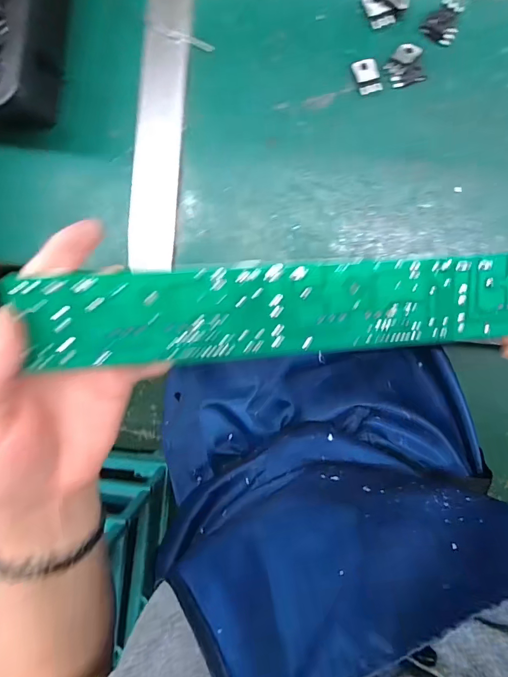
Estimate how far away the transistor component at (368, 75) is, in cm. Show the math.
Opposite edges: (363, 59), (373, 93)
Physical span ~ 2.7 cm
Span in the image = sqrt((373 - 363)**2 + (93 - 59)**2) = 35 px
Focal length ~ 390 px
Depth = focal length * physical span / span in the image = 390 * 2.7 / 35 = 30.1 cm
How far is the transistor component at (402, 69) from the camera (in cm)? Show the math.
Opposite edges: (403, 43), (403, 88)
Physical span ~ 3.4 cm
Span in the image = 88 - 43 = 45 px
Depth = focal length * physical span / span in the image = 390 * 3.4 / 45 = 29.5 cm
